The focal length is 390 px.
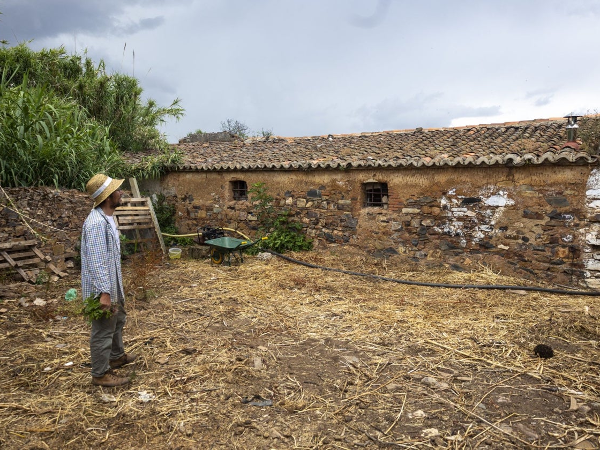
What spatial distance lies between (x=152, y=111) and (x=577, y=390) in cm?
1612

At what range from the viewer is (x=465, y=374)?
405cm

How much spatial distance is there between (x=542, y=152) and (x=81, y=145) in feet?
30.9

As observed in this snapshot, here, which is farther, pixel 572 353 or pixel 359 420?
pixel 572 353

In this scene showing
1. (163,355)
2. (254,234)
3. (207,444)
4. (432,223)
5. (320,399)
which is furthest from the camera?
(254,234)

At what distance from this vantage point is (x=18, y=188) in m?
7.39

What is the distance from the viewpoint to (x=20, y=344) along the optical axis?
4.70 m

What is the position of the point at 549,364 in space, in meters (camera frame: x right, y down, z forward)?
(2.67, 1.50, 4.23)

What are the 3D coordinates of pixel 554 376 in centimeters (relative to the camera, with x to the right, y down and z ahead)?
(258, 154, 401)

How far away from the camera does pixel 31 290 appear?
21.8 feet

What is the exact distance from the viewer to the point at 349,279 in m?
7.74

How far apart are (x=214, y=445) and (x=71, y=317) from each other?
3702 millimetres

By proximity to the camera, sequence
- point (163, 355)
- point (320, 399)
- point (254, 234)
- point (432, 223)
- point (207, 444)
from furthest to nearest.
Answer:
point (254, 234)
point (432, 223)
point (163, 355)
point (320, 399)
point (207, 444)

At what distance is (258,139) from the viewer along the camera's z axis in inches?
542

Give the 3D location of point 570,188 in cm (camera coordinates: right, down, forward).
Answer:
(468, -64, 682)

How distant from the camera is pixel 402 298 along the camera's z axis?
6519 mm

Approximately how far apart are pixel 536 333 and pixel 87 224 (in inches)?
211

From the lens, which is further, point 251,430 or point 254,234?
point 254,234

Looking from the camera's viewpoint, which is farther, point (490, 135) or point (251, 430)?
point (490, 135)

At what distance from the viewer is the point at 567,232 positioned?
22.7 ft

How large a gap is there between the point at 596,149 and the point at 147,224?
9845 mm

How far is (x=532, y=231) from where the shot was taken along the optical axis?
23.7 ft

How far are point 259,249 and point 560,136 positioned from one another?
7.03 meters
